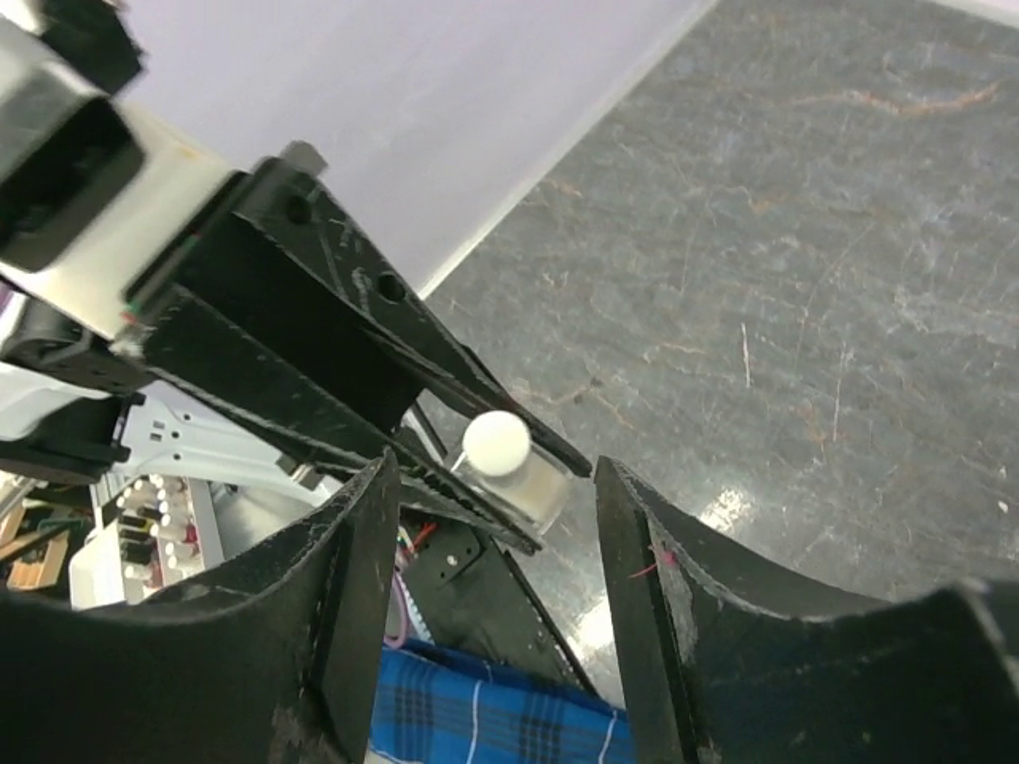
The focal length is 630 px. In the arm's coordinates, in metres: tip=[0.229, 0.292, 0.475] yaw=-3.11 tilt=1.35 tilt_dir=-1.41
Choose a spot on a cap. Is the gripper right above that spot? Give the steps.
Cap: at (495, 443)
Going straight down, the gripper lands at: (562, 504)
Offset right in the picture ≈ 0.000 m
Offset up in the picture ≈ 0.006 m
Picture right, in the arm's axes = (cos(yaw), sin(yaw)) = (cos(-3.11), sin(-3.11)) = (-1.000, -0.032)
Picture up, in the arm's axes = (-sin(yaw), cos(yaw)) = (0.032, -1.000)
Move = offset right · picture right + offset up · picture up = 0.000 · (-1.000, -0.032) + 0.006 · (0.032, -1.000) = (0.000, -0.006) m
Target = tip + move = (0.229, 0.292) + (0.000, -0.006) = (0.229, 0.286) m
Length of the move = √(0.000² + (-0.006)²) = 0.006 m
Lined up (within 0.02 m)? 0.006 < 0.02, so yes
